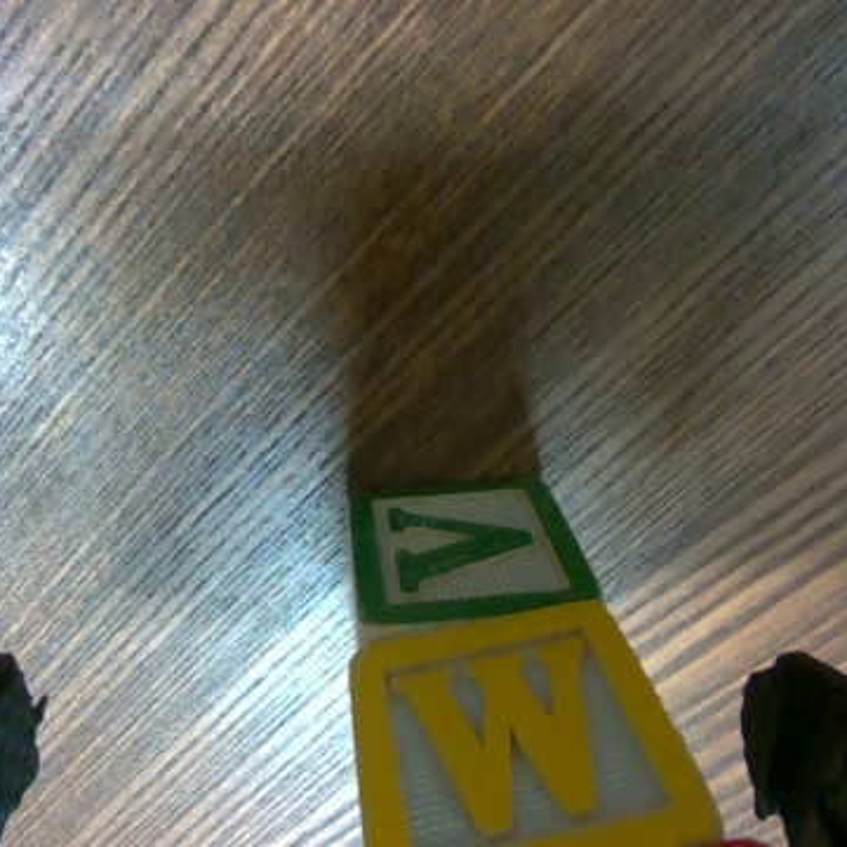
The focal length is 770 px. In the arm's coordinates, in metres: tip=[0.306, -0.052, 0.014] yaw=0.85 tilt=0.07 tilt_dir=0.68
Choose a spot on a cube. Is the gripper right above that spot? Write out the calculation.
Cube: at (523, 749)
Spot straight below the gripper: (383, 559)
Error right in the image ≈ 0.011 m
Error up in the image ≈ 0.013 m (measured parallel to the ground, though from here the point appears below the landing spot)
Image right, in the arm's axes = (cos(yaw), sin(yaw)) = (cos(0.85), sin(0.85)) = (0.660, 0.751)
Image up, in the arm's axes = (-sin(yaw), cos(yaw)) = (-0.751, 0.660)
Move = error right · image right + error up · image up = 0.011 · (0.660, 0.751) + 0.013 · (-0.751, 0.660) = (-0.003, 0.017) m
Goal = tip + move = (0.306, -0.052) + (-0.003, 0.017) = (0.303, -0.035) m
Length of the move = √((-0.003)² + 0.017²) = 0.017 m
Lined up (within 0.02 m)? 0.017 < 0.02, so yes
